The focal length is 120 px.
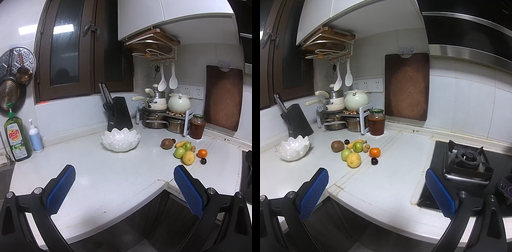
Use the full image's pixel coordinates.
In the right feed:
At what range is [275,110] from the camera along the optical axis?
0.518 m

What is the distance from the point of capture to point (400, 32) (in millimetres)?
585

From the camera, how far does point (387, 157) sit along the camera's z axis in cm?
50.2

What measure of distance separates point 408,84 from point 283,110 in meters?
0.751

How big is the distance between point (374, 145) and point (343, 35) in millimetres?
653

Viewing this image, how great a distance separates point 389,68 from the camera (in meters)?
0.672

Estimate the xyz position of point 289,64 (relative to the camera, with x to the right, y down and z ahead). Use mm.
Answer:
(-685, -467, 580)

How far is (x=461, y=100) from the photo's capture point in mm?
567

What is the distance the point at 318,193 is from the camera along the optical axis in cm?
7.6

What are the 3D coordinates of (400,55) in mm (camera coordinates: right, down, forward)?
(91, -417, 627)

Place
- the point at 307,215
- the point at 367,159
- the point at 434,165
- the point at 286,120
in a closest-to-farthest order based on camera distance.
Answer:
the point at 307,215 < the point at 434,165 < the point at 367,159 < the point at 286,120

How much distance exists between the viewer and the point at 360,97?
2.325ft

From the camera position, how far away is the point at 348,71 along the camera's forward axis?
706mm

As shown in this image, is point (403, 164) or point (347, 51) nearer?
point (403, 164)

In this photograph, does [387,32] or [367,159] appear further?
[387,32]

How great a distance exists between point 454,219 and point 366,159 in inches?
18.07

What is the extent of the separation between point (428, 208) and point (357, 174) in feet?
0.850

